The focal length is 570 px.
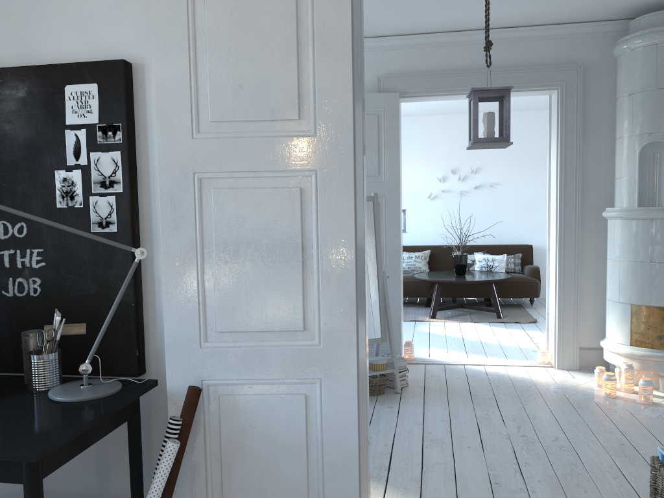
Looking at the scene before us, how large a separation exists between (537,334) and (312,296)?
4.87 meters

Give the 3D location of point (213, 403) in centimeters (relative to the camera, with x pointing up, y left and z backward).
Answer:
(-51, 42, -202)

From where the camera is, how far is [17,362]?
223 centimetres

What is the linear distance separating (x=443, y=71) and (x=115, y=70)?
3.39m

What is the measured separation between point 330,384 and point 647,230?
3.19m

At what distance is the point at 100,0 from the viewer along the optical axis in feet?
6.96

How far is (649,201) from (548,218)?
0.91 metres

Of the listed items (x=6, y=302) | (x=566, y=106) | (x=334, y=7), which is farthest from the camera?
(x=566, y=106)

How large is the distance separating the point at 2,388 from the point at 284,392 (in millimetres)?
972

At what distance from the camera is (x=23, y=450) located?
1453 millimetres

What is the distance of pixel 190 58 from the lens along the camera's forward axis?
1.92 metres

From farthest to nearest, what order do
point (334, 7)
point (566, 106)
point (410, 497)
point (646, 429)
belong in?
point (566, 106) > point (646, 429) > point (410, 497) > point (334, 7)

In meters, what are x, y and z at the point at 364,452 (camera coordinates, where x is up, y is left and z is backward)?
(-0.75, -0.13, -2.23)

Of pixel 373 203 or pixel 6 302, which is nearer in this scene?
pixel 6 302

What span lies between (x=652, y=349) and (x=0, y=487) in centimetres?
412

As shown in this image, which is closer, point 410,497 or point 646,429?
point 410,497

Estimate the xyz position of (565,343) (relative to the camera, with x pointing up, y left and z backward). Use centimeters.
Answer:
(-71, -195, -481)

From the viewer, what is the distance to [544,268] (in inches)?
341

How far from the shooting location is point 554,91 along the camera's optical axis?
4766 mm

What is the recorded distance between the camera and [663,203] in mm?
4210

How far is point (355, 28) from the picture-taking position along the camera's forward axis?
2.03 metres

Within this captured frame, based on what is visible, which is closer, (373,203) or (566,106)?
(373,203)

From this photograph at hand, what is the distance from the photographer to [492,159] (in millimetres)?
8654
